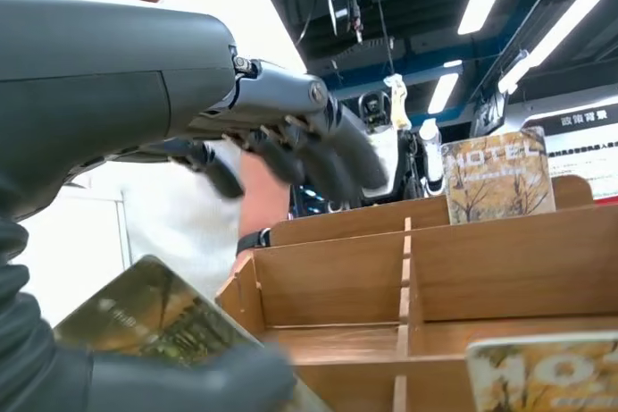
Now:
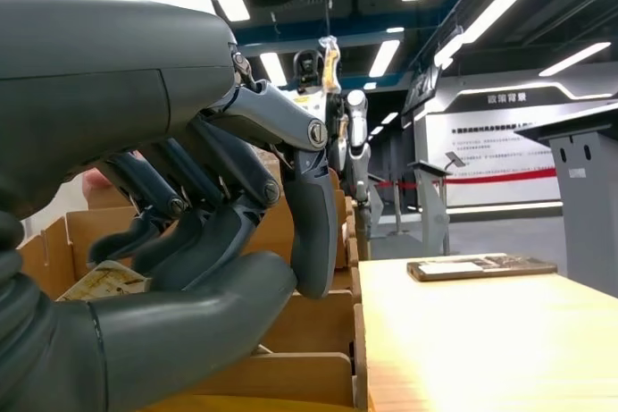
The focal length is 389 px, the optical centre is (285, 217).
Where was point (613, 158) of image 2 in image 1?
out of view
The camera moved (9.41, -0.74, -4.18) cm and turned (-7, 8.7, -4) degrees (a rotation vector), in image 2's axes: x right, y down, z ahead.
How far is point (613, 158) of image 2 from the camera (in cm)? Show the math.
In image 1: out of view, so can't triangulate
Depth by eye ≈ 116.7 cm
